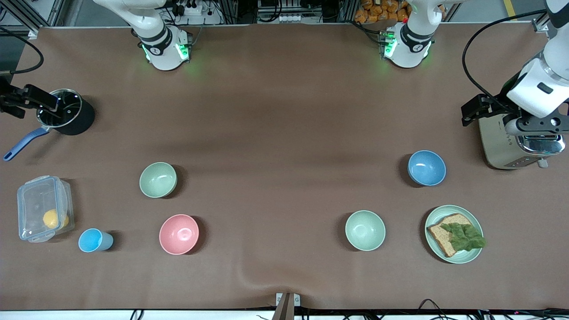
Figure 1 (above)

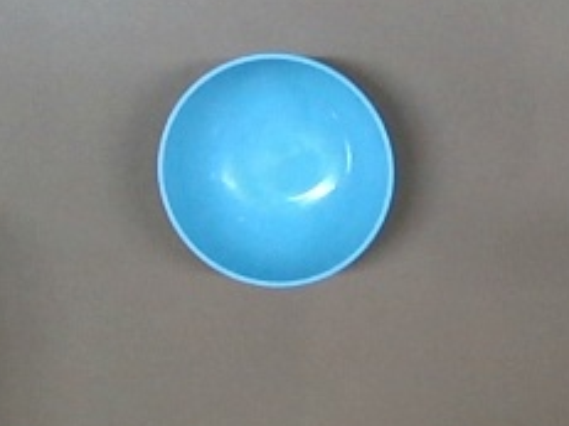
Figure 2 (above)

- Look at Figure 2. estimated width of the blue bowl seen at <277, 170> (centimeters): 13.7
